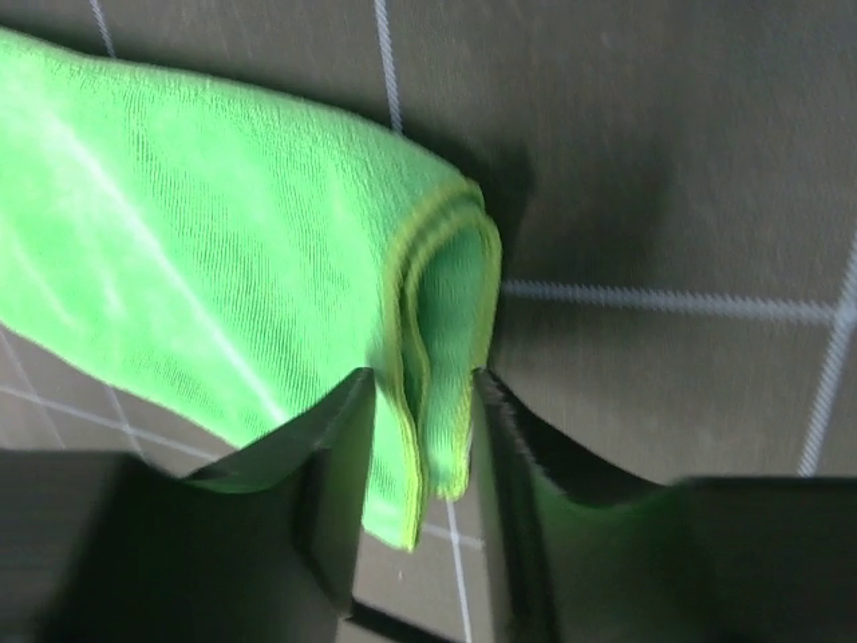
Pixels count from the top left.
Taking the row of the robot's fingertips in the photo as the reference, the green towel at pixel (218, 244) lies above it.
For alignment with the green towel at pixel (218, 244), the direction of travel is left.
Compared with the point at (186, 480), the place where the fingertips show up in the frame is higher.
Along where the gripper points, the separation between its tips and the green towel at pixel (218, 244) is 4.6cm.
